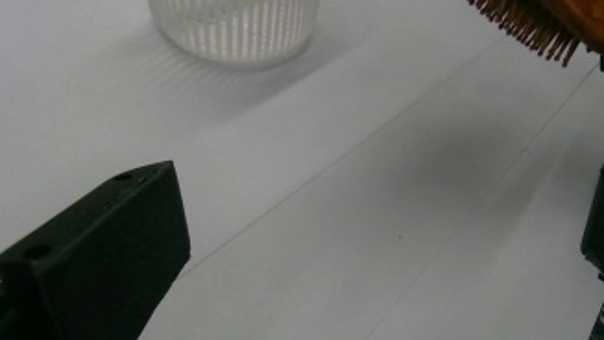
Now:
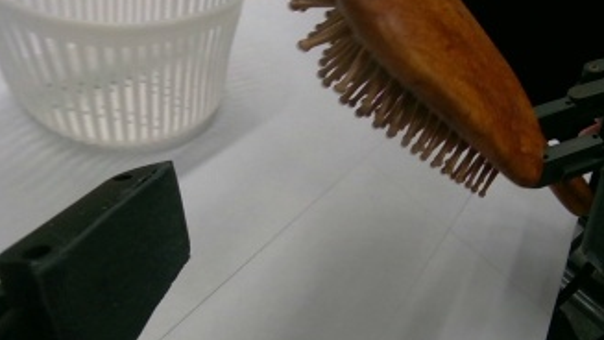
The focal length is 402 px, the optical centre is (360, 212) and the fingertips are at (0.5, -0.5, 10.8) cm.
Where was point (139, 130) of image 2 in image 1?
[247, 51]
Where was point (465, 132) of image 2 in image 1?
out of view
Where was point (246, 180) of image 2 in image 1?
[336, 95]
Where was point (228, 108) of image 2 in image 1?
[319, 35]
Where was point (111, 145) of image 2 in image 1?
[227, 61]
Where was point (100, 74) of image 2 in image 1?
[214, 7]
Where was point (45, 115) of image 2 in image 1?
[177, 38]
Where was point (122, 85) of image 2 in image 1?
[231, 16]
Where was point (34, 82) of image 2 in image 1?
[170, 11]
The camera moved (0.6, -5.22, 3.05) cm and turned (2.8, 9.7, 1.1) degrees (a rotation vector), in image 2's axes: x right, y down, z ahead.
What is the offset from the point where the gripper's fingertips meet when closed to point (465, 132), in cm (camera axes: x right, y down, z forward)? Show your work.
Match in image 1: out of view, so can't triangulate
Depth by eye ≈ 14.7 cm
Right of the camera = (x - centre x) × depth / focal length = (465 - 360) × 14.7 / 402 = 3.8 cm
Down from the camera = (y - centre y) × depth / focal length = (132 - 212) × 14.7 / 402 = -2.9 cm
From the fingertips = (right, down, depth) - fingertips = (3.8, -2.9, 14.7) - (0.5, -0.5, 10.8) = (3.3, -2.4, 3.9) cm
Between the fingers? no
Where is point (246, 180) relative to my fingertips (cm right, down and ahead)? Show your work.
Match in image 1: (336, 95)
Lens distortion: small
With the camera's turn undone = (336, 95) rotated by (-2.8, -9.7, -1.1) degrees = (265, 115)
Shift in y = 115 - 180 = -65 px
Pixels from centre = 115 - 212 = -97 px
Depth = (focal length × move down - pixels from centre × move ahead) / shift = (402 × (-5.22) - (-97) × 3.05) / (-65) = (-2098.44 - (-295.85)) / (-65) = -1802.59 / (-65) = 27.7 cm
Right of the camera = (x - centre x) × depth / focal length = (246 - 360) × 27.7 / 402 = -7.9 cm
Down from the camera = (y - centre y) × depth / focal length = (180 - 212) × 27.7 / 402 = -2.2 cm
From the fingertips = (right, down, depth) - fingertips = (-7.9, -2.2, 27.7) - (0.5, -0.5, 10.8) = (-8.4, -1.7, 16.9) cm
Between the fingers? no
